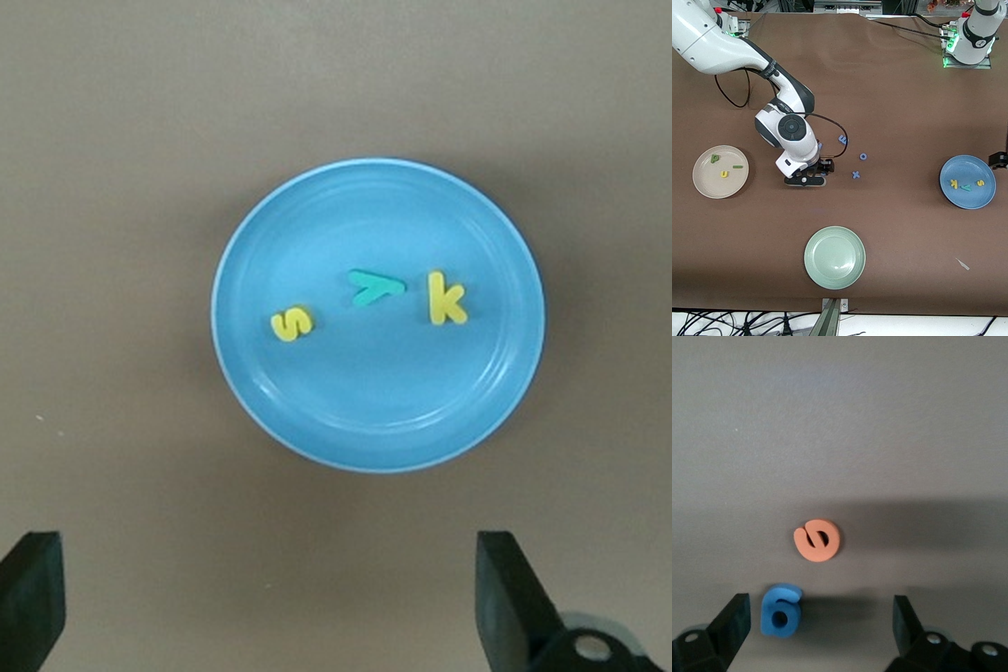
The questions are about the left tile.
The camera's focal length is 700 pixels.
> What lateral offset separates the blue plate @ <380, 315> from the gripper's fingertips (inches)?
1.9 inches right, approximately.
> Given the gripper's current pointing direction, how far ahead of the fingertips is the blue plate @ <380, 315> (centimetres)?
I'd say 27.1 centimetres.
